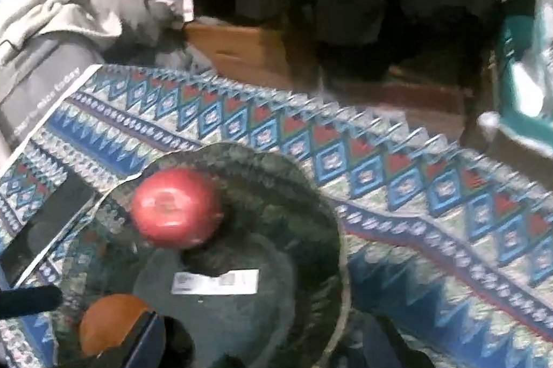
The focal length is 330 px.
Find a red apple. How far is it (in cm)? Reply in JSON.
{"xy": [175, 208], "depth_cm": 24.0}
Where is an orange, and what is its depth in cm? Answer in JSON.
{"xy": [110, 321], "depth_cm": 20.9}
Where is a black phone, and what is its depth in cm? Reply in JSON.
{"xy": [45, 219], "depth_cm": 34.5}
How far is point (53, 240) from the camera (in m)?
0.326
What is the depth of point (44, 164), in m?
0.398
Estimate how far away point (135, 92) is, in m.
0.396
